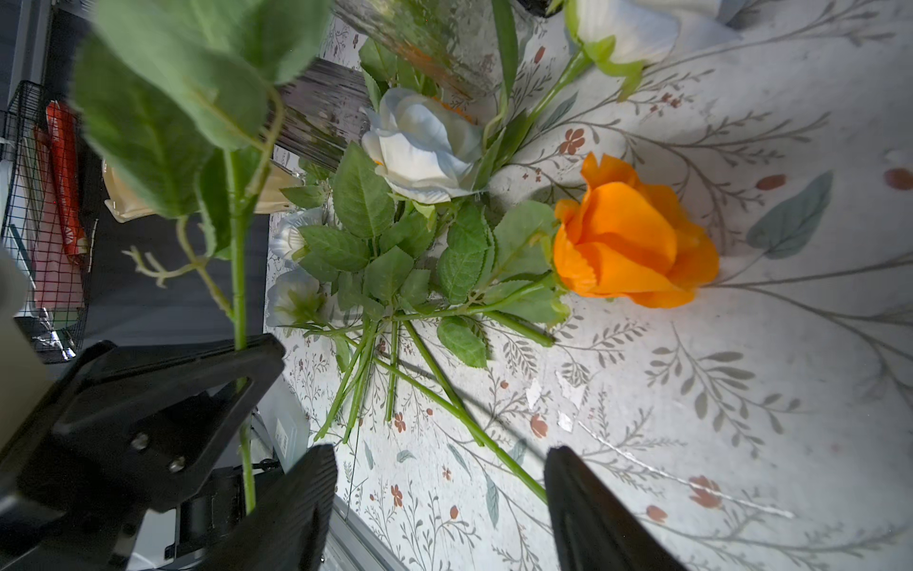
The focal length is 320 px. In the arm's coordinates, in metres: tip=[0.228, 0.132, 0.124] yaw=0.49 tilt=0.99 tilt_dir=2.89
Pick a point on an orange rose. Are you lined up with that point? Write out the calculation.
Orange rose: pixel (632, 243)
Where the gripper would land, going straight down: (606, 402)
Offset right in the image ≈ 0.032 m
Offset up in the image ≈ 0.069 m
Image right, in the arm's axes = (cos(yaw), sin(yaw)) = (cos(0.49), sin(0.49)) = (0.882, 0.471)
Image up, in the arm's axes = (-sin(yaw), cos(yaw)) = (-0.471, 0.882)
Move = offset right × image right + offset up × image up = 0.032 × (0.882, 0.471) + 0.069 × (-0.471, 0.882) = (-0.004, 0.076) m
New position = tip + move = (0.228, 0.132) + (-0.004, 0.076) = (0.224, 0.208) m
Distance to move = √((-0.004)² + 0.076²) = 0.076 m
Lined up (within 0.02 m)? 0.076 ≥ 0.02, so no
